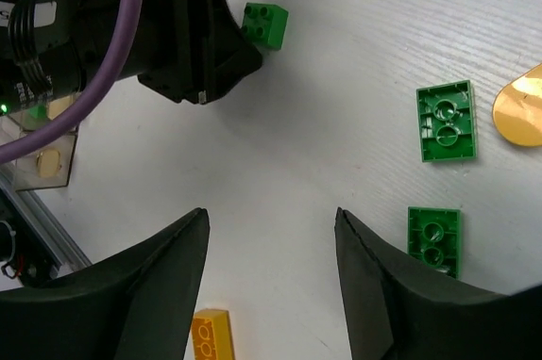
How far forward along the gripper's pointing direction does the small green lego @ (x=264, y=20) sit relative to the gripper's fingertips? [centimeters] About 20.8 centimeters along the axis.
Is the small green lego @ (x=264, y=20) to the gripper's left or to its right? I'd say left.
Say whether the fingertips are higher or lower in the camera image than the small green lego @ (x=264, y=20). The fingertips are lower in the camera image.
